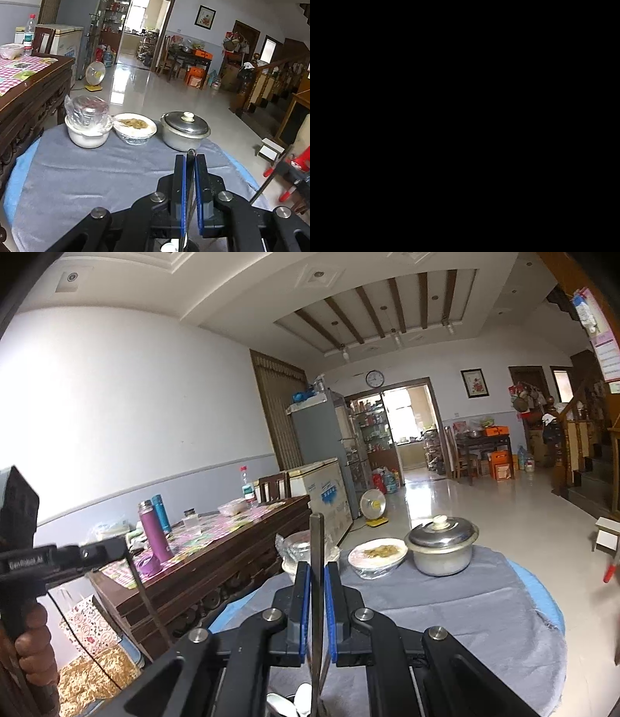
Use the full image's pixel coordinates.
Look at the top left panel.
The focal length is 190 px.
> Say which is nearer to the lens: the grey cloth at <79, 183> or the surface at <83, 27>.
the grey cloth at <79, 183>
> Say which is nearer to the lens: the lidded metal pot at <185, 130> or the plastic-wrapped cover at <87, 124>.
the plastic-wrapped cover
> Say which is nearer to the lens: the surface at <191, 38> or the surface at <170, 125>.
the surface at <170, 125>
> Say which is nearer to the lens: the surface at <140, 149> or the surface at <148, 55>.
the surface at <140, 149>
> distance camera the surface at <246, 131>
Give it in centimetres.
273 cm
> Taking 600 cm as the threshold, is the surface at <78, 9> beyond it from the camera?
no
